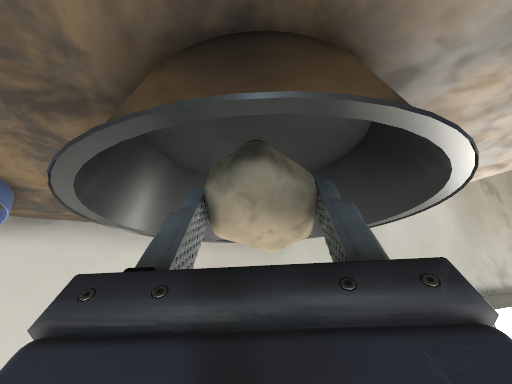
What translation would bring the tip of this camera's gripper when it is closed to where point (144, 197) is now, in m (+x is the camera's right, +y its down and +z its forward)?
(-0.092, 0.001, 0.044)

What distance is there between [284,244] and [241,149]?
65 mm

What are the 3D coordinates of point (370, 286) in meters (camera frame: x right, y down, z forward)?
(0.029, 0.024, 0.066)

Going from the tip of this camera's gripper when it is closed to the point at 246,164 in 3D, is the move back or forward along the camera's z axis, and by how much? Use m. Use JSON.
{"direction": "back", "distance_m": 0.036}

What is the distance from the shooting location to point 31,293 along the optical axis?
0.36 m

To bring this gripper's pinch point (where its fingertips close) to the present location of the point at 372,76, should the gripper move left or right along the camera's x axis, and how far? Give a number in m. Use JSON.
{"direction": "right", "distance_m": 0.046}

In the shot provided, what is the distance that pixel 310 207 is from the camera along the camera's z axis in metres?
0.14

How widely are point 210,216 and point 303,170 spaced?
0.06 meters

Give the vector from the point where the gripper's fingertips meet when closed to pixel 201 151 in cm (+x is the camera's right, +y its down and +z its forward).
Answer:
(-4.7, -3.7, 4.7)

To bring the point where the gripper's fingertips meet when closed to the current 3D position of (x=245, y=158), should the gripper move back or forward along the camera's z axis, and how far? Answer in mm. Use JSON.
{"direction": "back", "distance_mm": 35}

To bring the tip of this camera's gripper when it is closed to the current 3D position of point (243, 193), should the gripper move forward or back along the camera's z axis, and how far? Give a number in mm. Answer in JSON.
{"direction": "back", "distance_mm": 31}

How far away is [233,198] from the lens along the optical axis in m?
0.14

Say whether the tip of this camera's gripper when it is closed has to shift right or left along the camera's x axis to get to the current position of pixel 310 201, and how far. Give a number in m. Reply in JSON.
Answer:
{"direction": "right", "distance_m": 0.026}

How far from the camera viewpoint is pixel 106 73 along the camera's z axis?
13.7 cm

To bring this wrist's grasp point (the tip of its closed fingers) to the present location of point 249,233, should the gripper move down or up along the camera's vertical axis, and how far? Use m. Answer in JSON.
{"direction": "down", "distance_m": 0.021}

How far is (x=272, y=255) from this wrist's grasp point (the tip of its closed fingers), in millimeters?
440

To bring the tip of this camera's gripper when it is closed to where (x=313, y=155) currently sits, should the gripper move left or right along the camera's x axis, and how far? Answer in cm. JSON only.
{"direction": "right", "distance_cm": 4.7}

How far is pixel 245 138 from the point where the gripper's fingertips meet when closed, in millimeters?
55

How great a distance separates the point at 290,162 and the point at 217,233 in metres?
0.06

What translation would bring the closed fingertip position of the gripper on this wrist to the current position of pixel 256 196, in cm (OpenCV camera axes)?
(-0.3, -0.1, -2.9)
